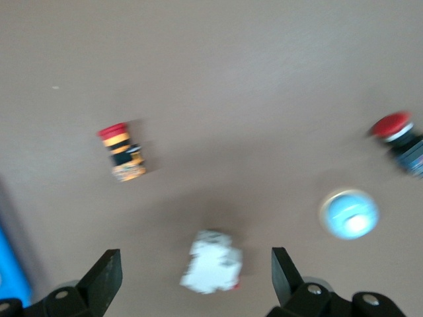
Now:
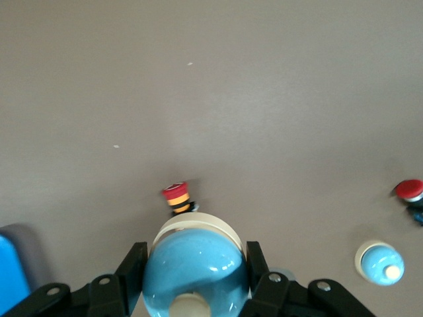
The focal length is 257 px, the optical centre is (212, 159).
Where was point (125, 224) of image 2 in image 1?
[73, 167]
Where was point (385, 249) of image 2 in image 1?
[353, 198]
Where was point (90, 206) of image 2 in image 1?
[39, 149]
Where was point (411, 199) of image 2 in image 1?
[391, 137]
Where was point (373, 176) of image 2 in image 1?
[346, 110]
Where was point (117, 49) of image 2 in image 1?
out of view
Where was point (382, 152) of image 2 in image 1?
[359, 79]
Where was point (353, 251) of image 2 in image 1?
[318, 200]
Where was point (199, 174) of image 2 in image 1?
[141, 113]
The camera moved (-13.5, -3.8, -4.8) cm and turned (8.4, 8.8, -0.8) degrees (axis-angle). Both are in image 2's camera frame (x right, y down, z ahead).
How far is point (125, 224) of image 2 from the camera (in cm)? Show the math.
Match in image 1: (73, 167)
Lens distortion: small
Without the rotation = (73, 167) rotated by (-8.4, -8.8, 0.8) degrees = (14, 206)
Shift in x = 14 - 125 = -111 px
Pixels from centre = 14 - 212 = -198 px
Depth = (focal length * move right - pixels from centre * move ahead) / shift = (257 * (-13.5) - (-198) * (-4.8)) / (-111) = (-3469.5 - 950.4) / (-111) = -4419.9 / (-111) = 39.8 cm
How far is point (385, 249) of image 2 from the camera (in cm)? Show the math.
Match in image 1: (353, 198)
Lens distortion: small
Without the rotation = (353, 198) rotated by (-8.4, -8.8, 0.8) degrees = (308, 235)
Shift in x = 308 - 385 = -77 px
Pixels from centre = 308 - 212 = 96 px
Depth = (focal length * move right - pixels from centre * move ahead) / shift = (257 * (-13.5) - 96 * (-4.8)) / (-77) = (-3469.5 - (-460.8)) / (-77) = -3008.7 / (-77) = 39.1 cm
